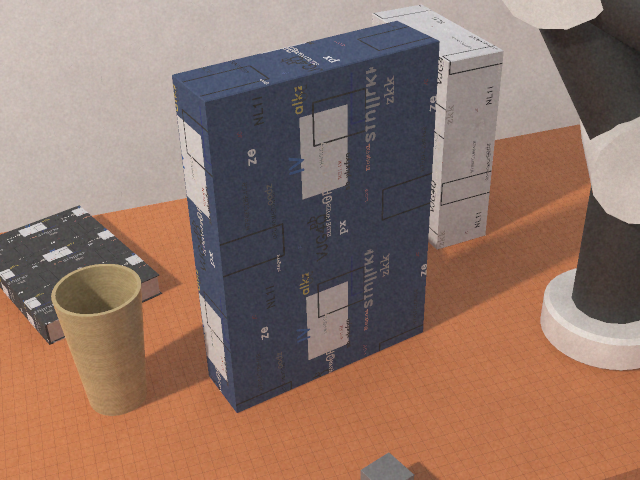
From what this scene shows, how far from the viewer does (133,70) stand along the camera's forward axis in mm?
1057

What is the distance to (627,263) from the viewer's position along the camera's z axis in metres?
0.708

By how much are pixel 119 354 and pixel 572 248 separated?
484 millimetres

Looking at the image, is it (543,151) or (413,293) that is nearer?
(413,293)

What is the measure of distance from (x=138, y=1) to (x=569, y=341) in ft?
2.052

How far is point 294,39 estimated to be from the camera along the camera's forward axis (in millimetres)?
1106

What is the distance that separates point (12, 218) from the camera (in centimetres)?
110.6

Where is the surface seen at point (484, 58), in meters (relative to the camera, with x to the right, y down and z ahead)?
(0.153, -0.169, 0.804)

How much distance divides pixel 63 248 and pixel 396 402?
1.258ft

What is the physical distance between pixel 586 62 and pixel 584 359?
264mm

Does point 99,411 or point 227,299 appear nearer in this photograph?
point 227,299

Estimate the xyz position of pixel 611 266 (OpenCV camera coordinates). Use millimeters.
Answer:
(241, 22, 714)

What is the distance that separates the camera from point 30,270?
2.781 feet

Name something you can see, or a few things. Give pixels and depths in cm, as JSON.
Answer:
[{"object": "cup", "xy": [105, 334], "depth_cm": 65.5}]

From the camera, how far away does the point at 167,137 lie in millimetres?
1118

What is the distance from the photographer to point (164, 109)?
109.7cm

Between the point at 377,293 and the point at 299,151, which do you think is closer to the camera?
the point at 299,151

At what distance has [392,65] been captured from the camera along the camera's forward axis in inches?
24.62
